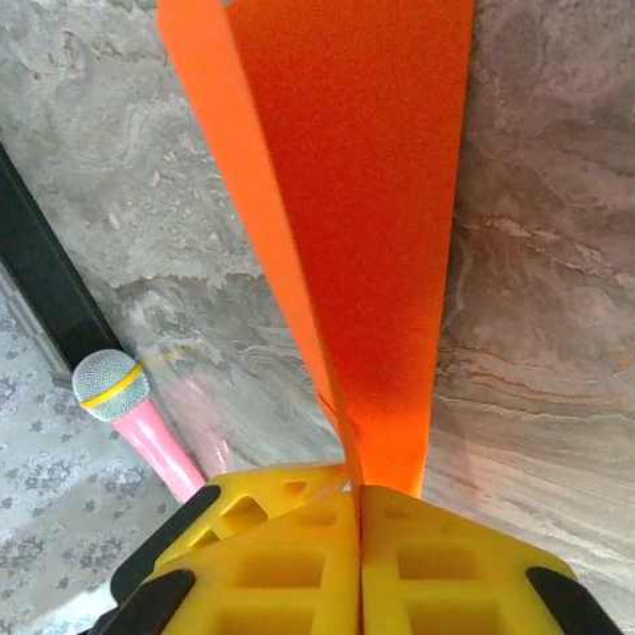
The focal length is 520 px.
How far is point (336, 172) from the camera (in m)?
0.118
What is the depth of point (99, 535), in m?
0.624
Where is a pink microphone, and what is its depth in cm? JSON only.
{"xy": [109, 382], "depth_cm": 38.7}
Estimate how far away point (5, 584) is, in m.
0.569
